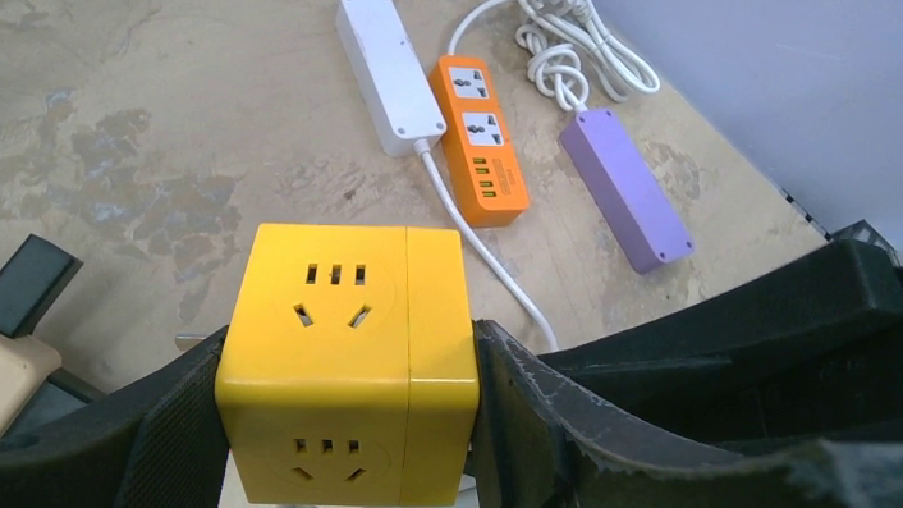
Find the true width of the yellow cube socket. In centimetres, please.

5.7 centimetres

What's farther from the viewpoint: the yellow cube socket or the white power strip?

the white power strip

